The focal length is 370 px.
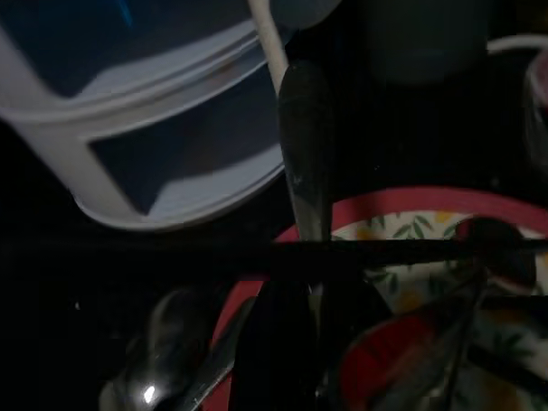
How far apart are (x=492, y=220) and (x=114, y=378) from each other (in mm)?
229

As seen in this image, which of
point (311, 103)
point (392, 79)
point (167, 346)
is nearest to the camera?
point (311, 103)

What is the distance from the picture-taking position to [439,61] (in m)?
0.326

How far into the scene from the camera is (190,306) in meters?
0.216

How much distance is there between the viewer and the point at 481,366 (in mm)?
155

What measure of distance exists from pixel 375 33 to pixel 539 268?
0.240 meters

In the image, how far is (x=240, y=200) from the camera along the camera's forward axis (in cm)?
28.5

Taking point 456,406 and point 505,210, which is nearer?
point 456,406

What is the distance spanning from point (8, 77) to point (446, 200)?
0.254 meters

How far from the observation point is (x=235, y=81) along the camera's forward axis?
0.737 ft

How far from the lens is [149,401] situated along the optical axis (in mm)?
184

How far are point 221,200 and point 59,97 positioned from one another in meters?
0.124

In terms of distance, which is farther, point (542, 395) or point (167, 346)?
point (167, 346)

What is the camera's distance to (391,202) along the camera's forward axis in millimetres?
229

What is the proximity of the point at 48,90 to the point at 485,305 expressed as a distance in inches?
9.93

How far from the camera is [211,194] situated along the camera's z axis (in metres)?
0.279

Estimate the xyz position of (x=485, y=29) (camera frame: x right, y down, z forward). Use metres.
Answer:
(0.188, -0.157, 0.324)

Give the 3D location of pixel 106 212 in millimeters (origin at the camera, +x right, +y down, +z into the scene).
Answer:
(-129, 5, 280)

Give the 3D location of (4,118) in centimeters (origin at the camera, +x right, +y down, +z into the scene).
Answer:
(-16.4, -5.3, 22.2)

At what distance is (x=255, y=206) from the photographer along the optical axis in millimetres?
283

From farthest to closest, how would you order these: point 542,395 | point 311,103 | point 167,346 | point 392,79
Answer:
point 392,79, point 167,346, point 542,395, point 311,103

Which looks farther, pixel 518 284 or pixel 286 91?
pixel 518 284

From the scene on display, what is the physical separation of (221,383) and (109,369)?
0.083 metres
